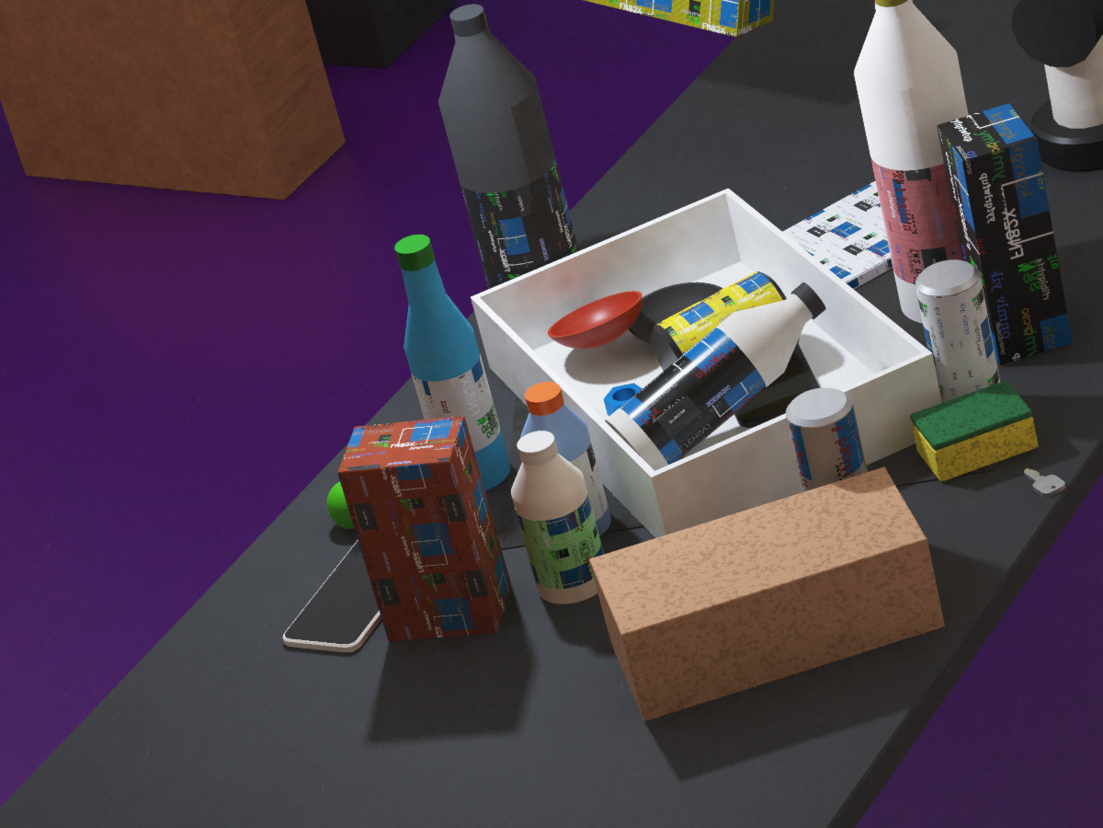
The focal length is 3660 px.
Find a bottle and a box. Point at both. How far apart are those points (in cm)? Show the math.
Bottle: at (503, 155), depth ≈ 320.4 cm
Box: at (1006, 229), depth ≈ 303.1 cm
Gap in the image plane ≈ 42.6 cm
Depth gap = 320.4 - 303.1 = 17.3 cm
Straight-line distance = √(gap in the image plane² + depth gap²) = √(42.6² + 17.3²) = 46.0 cm
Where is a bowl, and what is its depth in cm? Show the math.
Position in the image: (597, 321)
Opposite edges: (558, 342), (641, 301)
Span in the image = √((641 - 558)² + (342 - 301)²) = 93 px
Physical span ≈ 8.1 cm
Distance = focal length × physical span / span in the image = 3660 × 8.1 / 93 = 318.8 cm
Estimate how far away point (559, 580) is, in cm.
293.1
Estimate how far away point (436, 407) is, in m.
3.068
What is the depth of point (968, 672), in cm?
415.4
